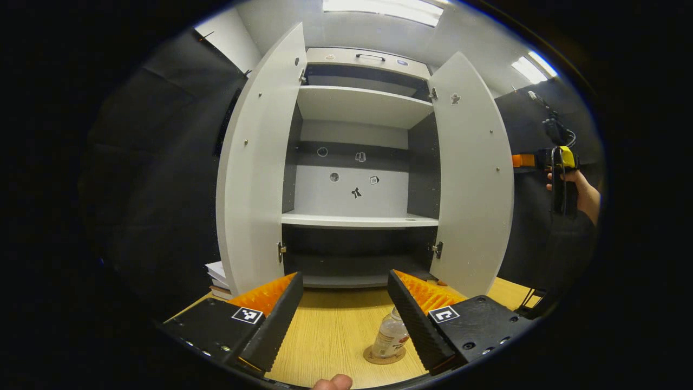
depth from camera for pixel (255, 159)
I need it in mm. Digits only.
226
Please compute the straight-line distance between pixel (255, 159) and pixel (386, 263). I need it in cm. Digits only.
56.6
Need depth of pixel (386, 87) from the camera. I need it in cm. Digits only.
56.5
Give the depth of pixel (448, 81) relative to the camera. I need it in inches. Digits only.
13.7
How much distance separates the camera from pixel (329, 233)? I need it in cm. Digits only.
67.9
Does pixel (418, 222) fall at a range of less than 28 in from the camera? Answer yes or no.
Yes.
